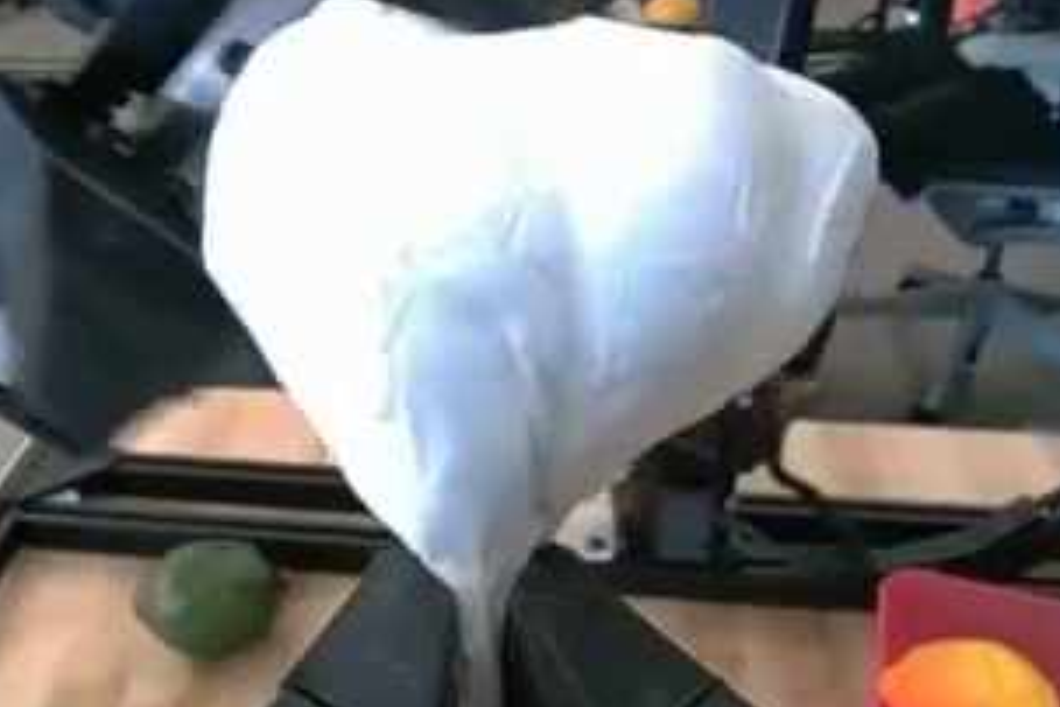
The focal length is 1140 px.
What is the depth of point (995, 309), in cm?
236.0
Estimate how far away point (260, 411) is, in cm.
75.0
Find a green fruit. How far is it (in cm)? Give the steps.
Pixel: (208, 600)
Endpoints: (168, 643), (257, 554)
Apparent size = √((257 - 168)² + (643 - 554)²) = 126 px
Actual size ≈ 6.0 cm
Depth = focal length × actual size / apparent size = 1140 × 6.0 / 126 = 54.3 cm
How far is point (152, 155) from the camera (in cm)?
17.9
